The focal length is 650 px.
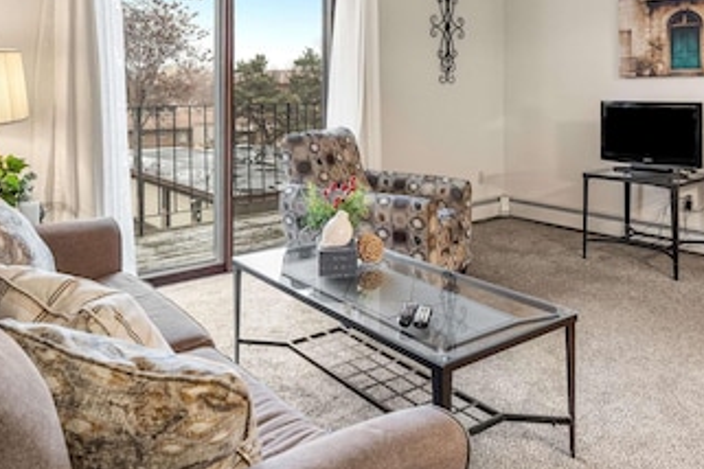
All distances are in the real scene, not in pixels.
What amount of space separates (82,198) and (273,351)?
137 cm

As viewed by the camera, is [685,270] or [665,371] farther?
[685,270]

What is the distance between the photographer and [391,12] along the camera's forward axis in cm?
482

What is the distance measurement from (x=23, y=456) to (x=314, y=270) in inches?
77.6

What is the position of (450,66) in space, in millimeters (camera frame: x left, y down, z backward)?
(-827, -1410, -5276)

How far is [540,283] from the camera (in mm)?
3950

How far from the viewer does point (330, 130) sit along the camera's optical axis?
429cm

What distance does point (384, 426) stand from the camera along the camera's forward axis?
3.77 feet

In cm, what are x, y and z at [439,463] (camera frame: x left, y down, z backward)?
(-15, 37, -114)

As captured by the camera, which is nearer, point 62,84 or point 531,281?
point 62,84

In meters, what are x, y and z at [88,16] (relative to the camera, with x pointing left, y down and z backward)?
(1.40, -1.17, -3.39)

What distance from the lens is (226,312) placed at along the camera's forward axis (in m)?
3.61

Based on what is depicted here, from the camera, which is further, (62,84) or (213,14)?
(213,14)

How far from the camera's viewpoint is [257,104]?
171 inches

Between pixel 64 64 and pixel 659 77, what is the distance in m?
3.93

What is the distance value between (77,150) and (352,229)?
172cm

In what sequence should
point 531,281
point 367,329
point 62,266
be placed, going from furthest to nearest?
point 531,281 > point 62,266 > point 367,329

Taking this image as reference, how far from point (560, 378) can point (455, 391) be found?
1.54 ft

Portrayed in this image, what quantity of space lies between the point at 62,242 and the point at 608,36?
4.13 m

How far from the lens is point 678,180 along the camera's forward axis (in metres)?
4.01

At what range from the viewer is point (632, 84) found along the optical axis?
4723mm

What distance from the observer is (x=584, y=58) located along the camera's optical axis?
500 centimetres

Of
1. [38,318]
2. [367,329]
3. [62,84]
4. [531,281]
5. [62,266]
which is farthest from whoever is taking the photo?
[531,281]
